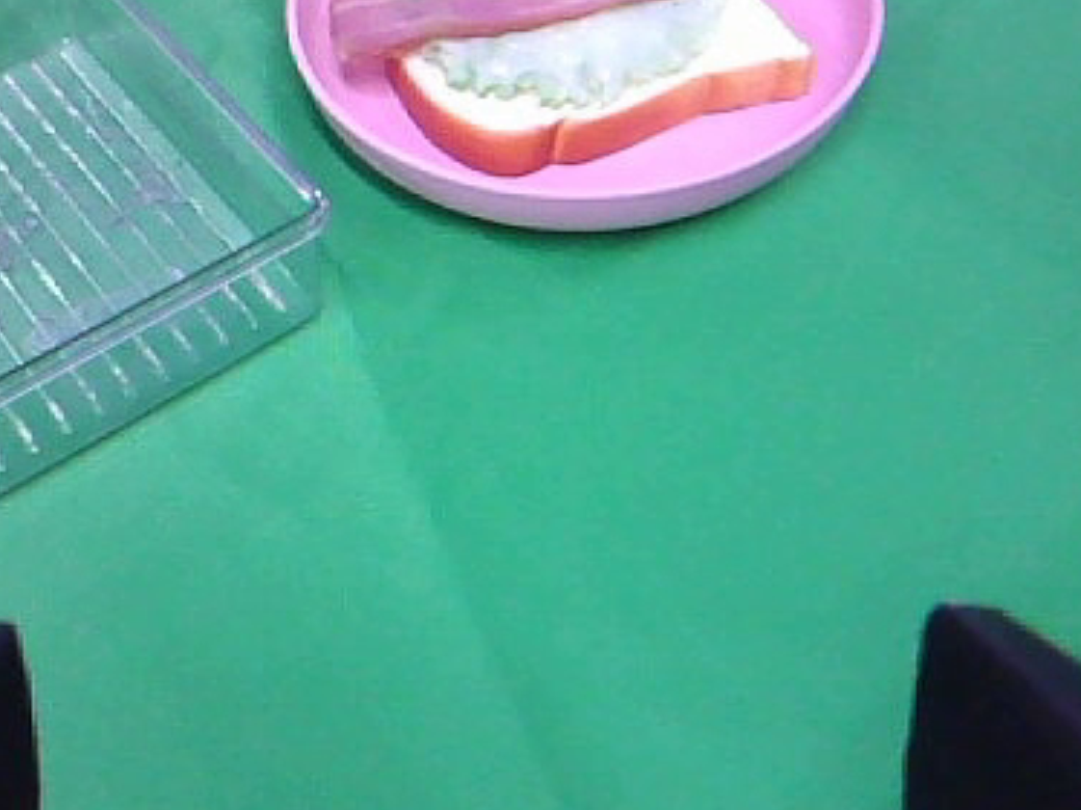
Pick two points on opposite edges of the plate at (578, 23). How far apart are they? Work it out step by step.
True size ~ 20.8 cm
Opposite edges: (287, 23), (883, 23)
Size in pixels = 883 - 287 = 596 px
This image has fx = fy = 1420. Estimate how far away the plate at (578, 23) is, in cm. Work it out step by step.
Distance = focal length * true size / size in pixels = 1420 * 20.8 / 596 = 49.6 cm
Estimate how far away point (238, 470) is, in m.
0.43
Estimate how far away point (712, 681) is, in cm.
38.1
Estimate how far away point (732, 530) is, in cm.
40.8
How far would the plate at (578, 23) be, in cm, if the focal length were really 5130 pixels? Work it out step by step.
Distance = focal length * true size / size in pixels = 5130 * 20.8 / 596 = 179.0 cm
